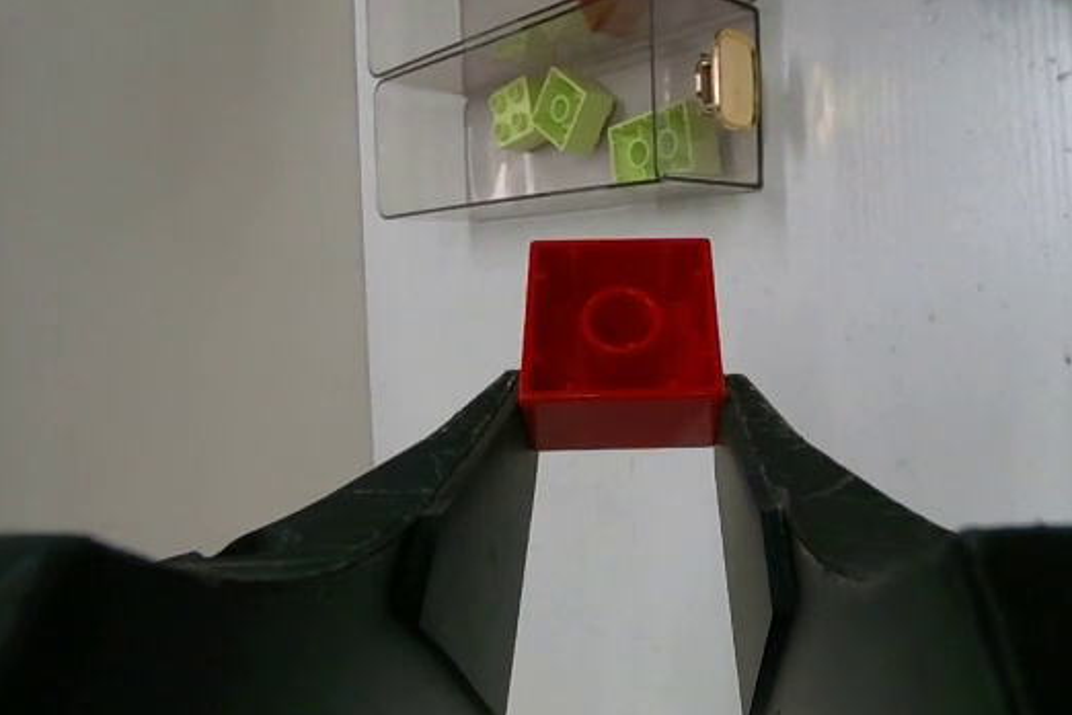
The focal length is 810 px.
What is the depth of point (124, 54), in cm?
47.9
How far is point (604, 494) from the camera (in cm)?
42.2
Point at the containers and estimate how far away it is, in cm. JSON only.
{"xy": [397, 148], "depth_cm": 46.2}
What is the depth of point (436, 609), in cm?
8.1
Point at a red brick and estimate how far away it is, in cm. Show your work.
Location: (623, 319)
Opposite edges: (622, 241), (622, 446)
Apparent size = 446 - 241 = 205 px
Physical size ≈ 3.5 cm
Depth = focal length × physical size / apparent size = 810 × 3.5 / 205 = 13.8 cm
